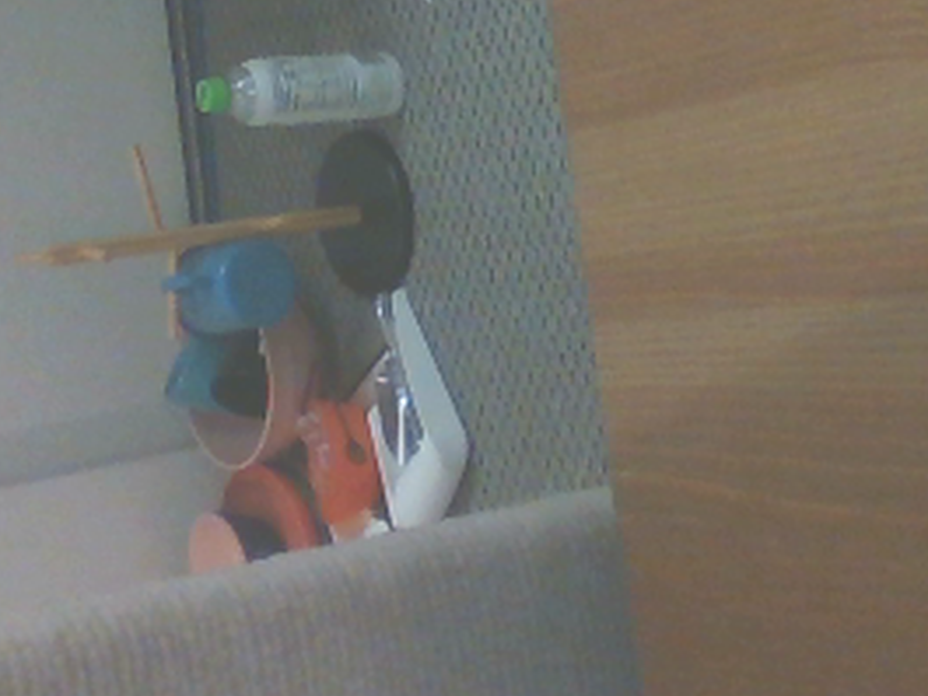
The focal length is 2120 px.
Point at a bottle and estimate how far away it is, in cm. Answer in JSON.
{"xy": [299, 92], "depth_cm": 150.8}
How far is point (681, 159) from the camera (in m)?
0.453
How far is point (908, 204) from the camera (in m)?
0.400
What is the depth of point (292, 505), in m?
1.603
